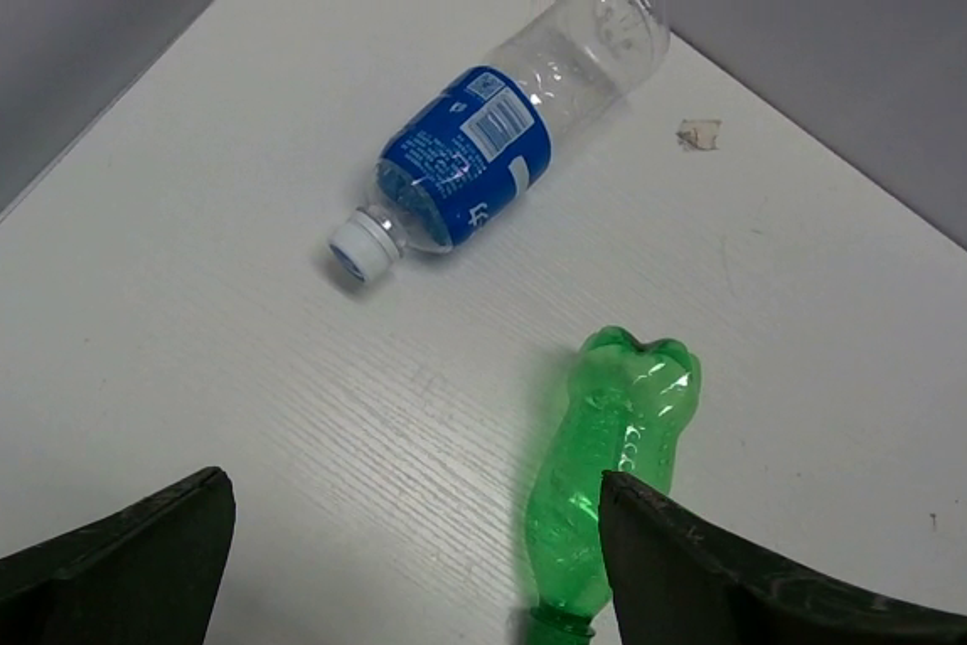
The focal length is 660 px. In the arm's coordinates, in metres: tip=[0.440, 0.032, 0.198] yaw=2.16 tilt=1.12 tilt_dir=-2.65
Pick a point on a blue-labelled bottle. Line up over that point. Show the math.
Blue-labelled bottle: pixel (477, 147)
Spot straight below the gripper: (351, 527)
Offset right in the image ~ 0.046 m
Offset up in the image ~ 0.170 m
Image right, in the arm's axes = (cos(yaw), sin(yaw)) = (cos(2.16), sin(2.16)) = (-0.556, 0.831)
Image up, in the arm's axes = (-sin(yaw), cos(yaw)) = (-0.831, -0.556)
Move = offset right * image right + offset up * image up = 0.046 * (-0.556, 0.831) + 0.170 * (-0.831, -0.556) = (-0.167, -0.056) m
Target = tip + move = (0.440, 0.032) + (-0.167, -0.056) = (0.273, -0.024) m
Distance to move = sqrt((-0.167)**2 + (-0.056)**2) = 0.176 m
Already lined up (within 0.02 m)? 0.176 >= 0.02, so no
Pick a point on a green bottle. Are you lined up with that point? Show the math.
Green bottle: pixel (635, 391)
Spot straight below the gripper: (351, 527)
Offset right in the image ~ 0.120 m
Offset up in the image ~ 0.058 m
Image right, in the arm's axes = (cos(yaw), sin(yaw)) = (cos(2.16), sin(2.16)) = (-0.556, 0.831)
Image up, in the arm's axes = (-sin(yaw), cos(yaw)) = (-0.831, -0.556)
Move = offset right * image right + offset up * image up = 0.120 * (-0.556, 0.831) + 0.058 * (-0.831, -0.556) = (-0.115, 0.067) m
Target = tip + move = (0.440, 0.032) + (-0.115, 0.067) = (0.325, 0.099) m
Distance to move = sqrt((-0.115)**2 + 0.067**2) = 0.133 m
Lined up (within 0.02 m)? 0.133 >= 0.02, so no
